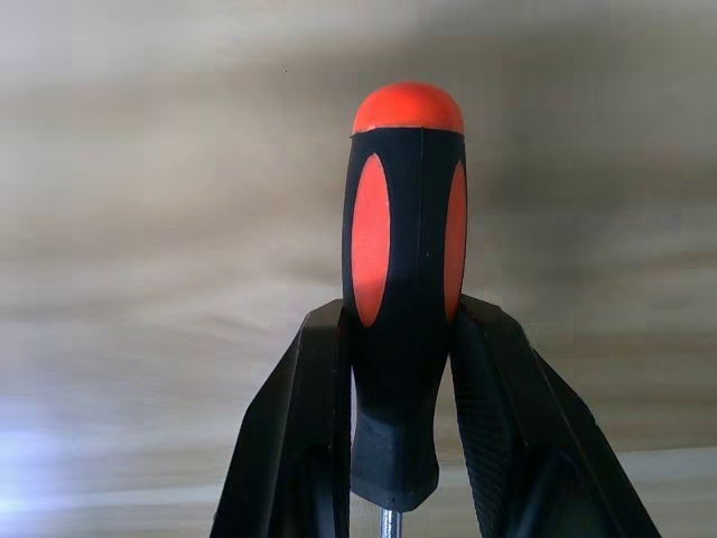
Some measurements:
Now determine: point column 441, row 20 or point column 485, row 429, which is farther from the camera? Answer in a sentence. Of point column 441, row 20 and point column 485, row 429, the one with the larger depth is point column 441, row 20.
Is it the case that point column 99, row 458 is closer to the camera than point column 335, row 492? no
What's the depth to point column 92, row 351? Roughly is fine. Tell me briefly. Measured from the camera, point column 92, row 351 is 0.14m away.
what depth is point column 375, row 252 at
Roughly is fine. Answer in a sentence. From the viewpoint of this photo, point column 375, row 252 is 0.08m away.
